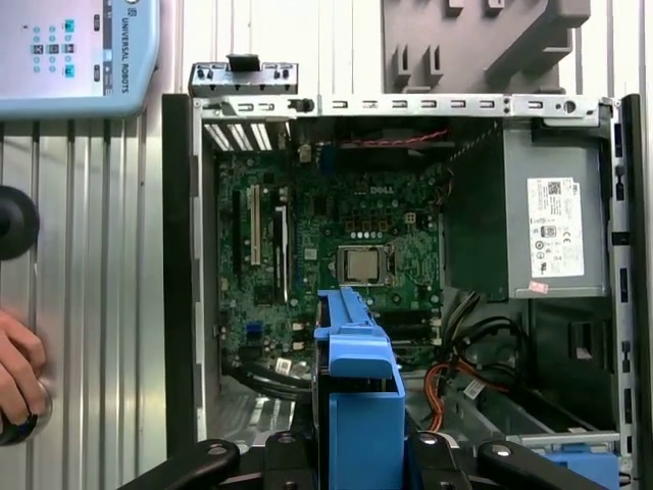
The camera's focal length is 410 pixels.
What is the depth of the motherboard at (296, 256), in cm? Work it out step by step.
Real size ≈ 24.3 cm
Edge pixels: (219, 256), (438, 258)
Size in pixels = √((438 - 219)² + (258 - 256)²) = 219 px
Depth = focal length · real size / size in pixels = 410 · 24.3 / 219 = 45.5 cm
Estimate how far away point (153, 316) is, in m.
0.45
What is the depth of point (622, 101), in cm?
30.8
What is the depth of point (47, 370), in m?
0.45
